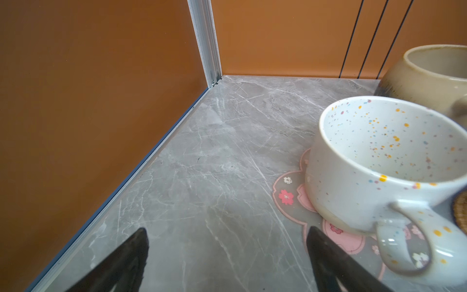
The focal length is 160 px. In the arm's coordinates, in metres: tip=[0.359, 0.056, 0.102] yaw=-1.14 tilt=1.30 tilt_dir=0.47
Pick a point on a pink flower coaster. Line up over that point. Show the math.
Pink flower coaster: pixel (287, 197)
Where the gripper would land: (240, 274)
Offset right in the picture ≈ 0.061 m
Offset up in the picture ≈ 0.069 m
Picture right, in the arm's axes = (cos(yaw), sin(yaw)) = (cos(-1.14), sin(-1.14)) = (0.418, -0.909)
Picture up, in the arm's axes = (-sin(yaw), cos(yaw)) = (0.909, 0.418)
Move = offset right × picture right + offset up × picture up = 0.061 × (0.418, -0.909) + 0.069 × (0.909, 0.418) = (0.088, -0.027) m
Goal = tip + move = (0.359, 0.056) + (0.088, -0.027) = (0.447, 0.029) m
Distance to move = √(0.088² + (-0.027)²) = 0.092 m
Lined up already (within 0.02 m)? 0.092 ≥ 0.02, so no
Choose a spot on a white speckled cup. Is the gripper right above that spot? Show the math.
White speckled cup: pixel (378, 164)
Where the gripper would land: (240, 274)
Offset right in the picture ≈ 0.156 m
Offset up in the picture ≈ 0.079 m
Picture right, in the arm's axes = (cos(yaw), sin(yaw)) = (cos(-1.14), sin(-1.14)) = (0.418, -0.909)
Picture up, in the arm's axes = (-sin(yaw), cos(yaw)) = (0.909, 0.418)
Move = offset right × picture right + offset up × picture up = 0.156 × (0.418, -0.909) + 0.079 × (0.909, 0.418) = (0.137, -0.109) m
Goal = tip + move = (0.359, 0.056) + (0.137, -0.109) = (0.496, -0.053) m
Distance to move = √(0.137² + (-0.109)²) = 0.175 m
Lined up (within 0.02 m)? 0.175 ≥ 0.02, so no
